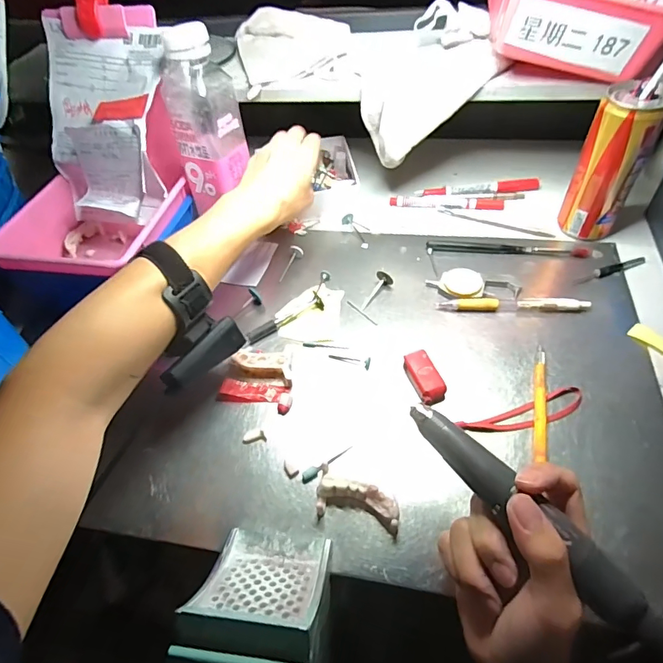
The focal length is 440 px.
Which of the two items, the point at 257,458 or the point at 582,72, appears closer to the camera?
the point at 257,458

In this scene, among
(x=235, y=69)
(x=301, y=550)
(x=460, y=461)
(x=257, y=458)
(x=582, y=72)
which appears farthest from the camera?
(x=235, y=69)

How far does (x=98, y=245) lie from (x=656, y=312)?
1.931 feet

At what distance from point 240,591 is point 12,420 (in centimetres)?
16.3

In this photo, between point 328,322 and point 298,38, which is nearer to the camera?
point 328,322

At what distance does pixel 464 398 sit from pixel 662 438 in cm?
15.0

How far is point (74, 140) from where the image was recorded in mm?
446

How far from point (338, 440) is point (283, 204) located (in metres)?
0.216

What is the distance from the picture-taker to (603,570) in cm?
21.9

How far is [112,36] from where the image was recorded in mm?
423

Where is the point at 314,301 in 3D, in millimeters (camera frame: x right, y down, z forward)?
(-18, -31, 448)

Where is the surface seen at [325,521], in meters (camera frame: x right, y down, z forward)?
(-0.005, 0.140, 0.323)

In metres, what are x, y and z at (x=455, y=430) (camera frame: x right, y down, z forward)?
(0.076, 0.061, 0.269)

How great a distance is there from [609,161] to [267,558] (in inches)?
17.93

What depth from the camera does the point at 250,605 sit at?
25.6 centimetres

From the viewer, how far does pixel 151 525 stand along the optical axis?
0.331 meters

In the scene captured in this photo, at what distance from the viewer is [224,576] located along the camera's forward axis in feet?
0.921

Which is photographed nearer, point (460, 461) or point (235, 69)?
point (460, 461)

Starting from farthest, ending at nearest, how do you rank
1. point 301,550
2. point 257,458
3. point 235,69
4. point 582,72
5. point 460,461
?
1. point 235,69
2. point 582,72
3. point 257,458
4. point 301,550
5. point 460,461

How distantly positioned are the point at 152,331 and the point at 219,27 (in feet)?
1.544

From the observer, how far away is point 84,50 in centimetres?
44.3

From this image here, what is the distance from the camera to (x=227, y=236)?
0.358 metres

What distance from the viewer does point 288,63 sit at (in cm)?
49.0
